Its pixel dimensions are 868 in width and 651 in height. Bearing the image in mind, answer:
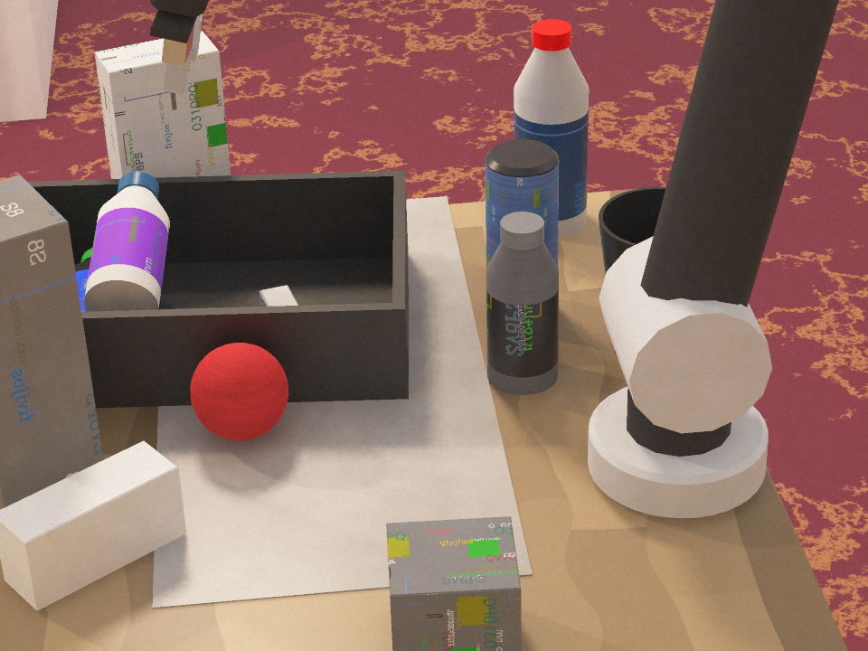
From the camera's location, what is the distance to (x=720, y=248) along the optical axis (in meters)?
1.165

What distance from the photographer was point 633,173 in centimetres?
306.0

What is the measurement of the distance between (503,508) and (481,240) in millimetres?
347

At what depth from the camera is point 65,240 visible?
47.33 inches

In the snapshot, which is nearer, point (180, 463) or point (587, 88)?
point (180, 463)

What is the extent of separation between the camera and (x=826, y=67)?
3.364 m

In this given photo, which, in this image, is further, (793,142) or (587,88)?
(587,88)

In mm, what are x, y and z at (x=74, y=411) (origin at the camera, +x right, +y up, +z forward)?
(-234, -56, 1265)

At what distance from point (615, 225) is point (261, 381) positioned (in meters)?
0.283

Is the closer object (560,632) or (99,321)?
(560,632)

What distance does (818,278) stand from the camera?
9.124 feet

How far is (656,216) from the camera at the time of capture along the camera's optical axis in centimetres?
139.9

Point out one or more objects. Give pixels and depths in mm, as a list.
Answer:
- ball [239, 391]: 1288 mm

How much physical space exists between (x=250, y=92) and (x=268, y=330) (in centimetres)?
205.6

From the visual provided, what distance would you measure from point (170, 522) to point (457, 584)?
0.229 metres

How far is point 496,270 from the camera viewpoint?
4.355ft

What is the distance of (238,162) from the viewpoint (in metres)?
3.126

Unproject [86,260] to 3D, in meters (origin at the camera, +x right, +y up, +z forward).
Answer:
(-0.259, 0.048, 1.445)
